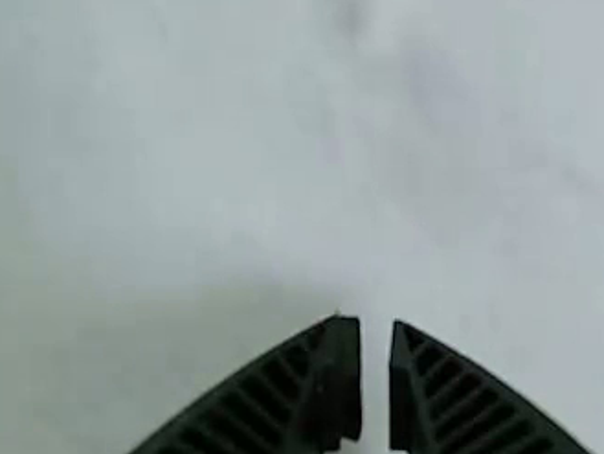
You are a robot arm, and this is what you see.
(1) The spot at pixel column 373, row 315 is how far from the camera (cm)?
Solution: 13.7cm.
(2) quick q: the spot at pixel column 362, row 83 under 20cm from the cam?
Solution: Yep.
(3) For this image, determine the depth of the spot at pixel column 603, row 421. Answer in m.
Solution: 0.128m.
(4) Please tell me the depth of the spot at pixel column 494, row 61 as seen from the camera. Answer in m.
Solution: 0.137m.
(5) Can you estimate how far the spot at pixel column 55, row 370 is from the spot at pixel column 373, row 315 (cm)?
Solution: 5.5cm.
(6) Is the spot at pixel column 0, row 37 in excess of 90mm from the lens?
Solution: Yep.
